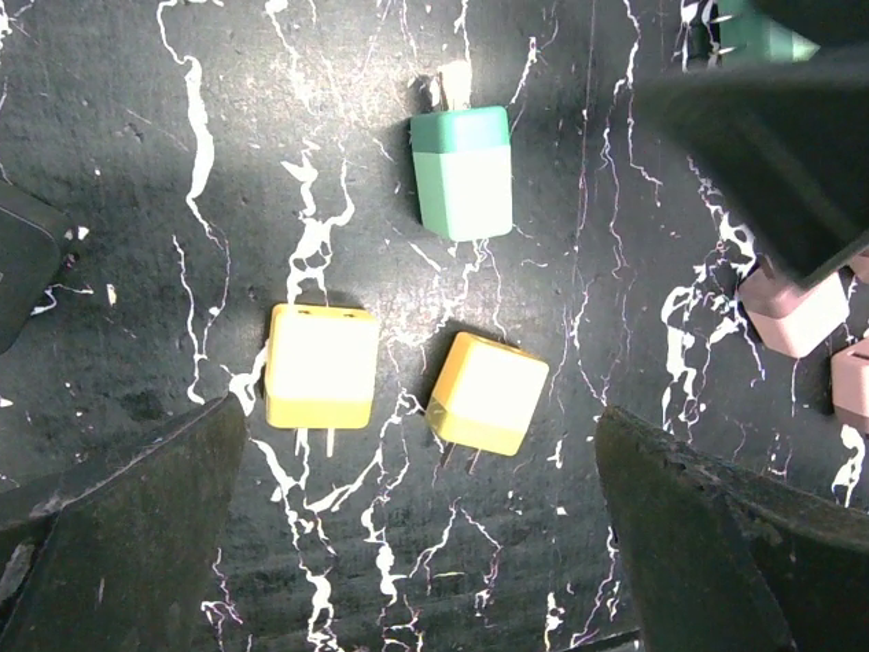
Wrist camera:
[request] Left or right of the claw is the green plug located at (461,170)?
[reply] right
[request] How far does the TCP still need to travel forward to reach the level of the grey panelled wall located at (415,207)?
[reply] I don't see a grey panelled wall.
